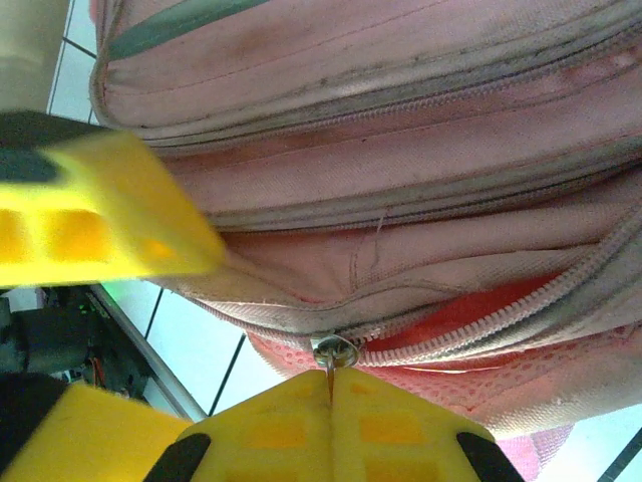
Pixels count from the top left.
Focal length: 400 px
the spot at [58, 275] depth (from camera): 78 mm.
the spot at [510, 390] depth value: 105 mm.
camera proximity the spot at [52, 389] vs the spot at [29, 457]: The spot at [29, 457].
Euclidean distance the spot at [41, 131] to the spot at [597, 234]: 122 mm.
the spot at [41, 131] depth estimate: 80 mm.
